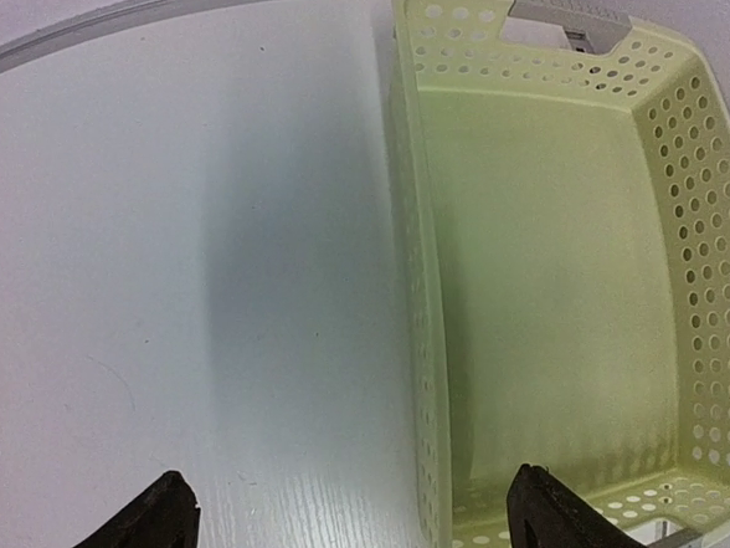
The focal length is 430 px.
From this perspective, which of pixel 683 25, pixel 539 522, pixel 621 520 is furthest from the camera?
pixel 683 25

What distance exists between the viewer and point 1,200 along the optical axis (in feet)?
0.725

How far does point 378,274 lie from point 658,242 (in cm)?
20.0

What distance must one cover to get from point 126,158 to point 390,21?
200 millimetres

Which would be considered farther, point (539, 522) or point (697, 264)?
point (697, 264)

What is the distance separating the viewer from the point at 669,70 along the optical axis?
216 mm

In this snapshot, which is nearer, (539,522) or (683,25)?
(539,522)

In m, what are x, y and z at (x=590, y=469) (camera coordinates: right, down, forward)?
(0.140, 0.119, 0.220)

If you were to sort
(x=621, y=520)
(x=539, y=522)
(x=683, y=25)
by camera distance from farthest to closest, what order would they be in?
(x=683, y=25), (x=621, y=520), (x=539, y=522)

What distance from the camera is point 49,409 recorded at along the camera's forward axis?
0.202 metres

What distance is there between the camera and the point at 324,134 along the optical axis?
245mm

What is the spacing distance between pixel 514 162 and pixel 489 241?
5.7cm

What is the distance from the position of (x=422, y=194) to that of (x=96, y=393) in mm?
209

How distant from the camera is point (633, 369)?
233mm

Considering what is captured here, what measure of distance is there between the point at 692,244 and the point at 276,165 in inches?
10.66

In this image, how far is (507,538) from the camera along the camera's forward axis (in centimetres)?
18.8

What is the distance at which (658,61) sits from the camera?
212mm

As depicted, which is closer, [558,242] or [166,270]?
[166,270]

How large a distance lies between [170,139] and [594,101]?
0.949 feet

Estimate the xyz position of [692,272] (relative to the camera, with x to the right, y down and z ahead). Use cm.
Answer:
(21.7, -0.2, 22.6)

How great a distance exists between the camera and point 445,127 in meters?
0.250

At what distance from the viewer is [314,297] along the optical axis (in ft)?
0.745

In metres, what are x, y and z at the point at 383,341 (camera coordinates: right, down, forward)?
(0.010, 0.036, 0.226)
